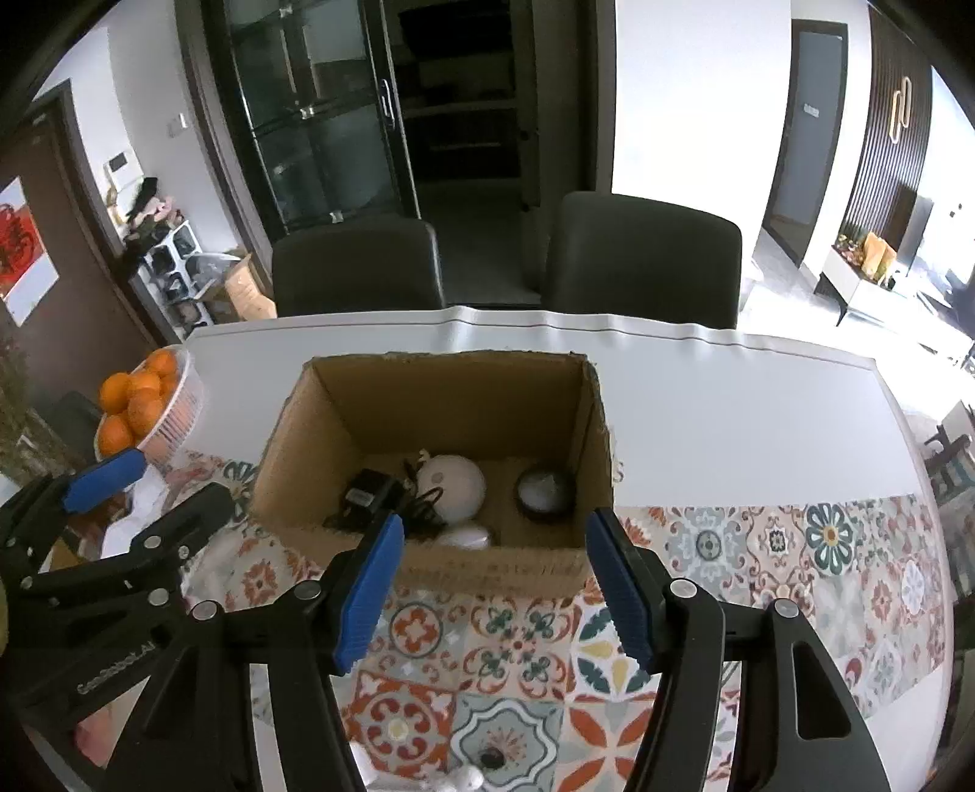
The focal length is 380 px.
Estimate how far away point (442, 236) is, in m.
2.14
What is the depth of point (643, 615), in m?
0.07
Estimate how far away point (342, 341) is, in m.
0.54
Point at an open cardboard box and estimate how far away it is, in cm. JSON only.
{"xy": [292, 426], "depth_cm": 26.7}
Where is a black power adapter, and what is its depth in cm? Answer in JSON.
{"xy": [365, 494], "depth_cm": 32.8}
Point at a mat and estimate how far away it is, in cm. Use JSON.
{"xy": [528, 719], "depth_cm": 24.1}
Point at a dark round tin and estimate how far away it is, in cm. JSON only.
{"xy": [545, 492], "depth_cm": 33.0}
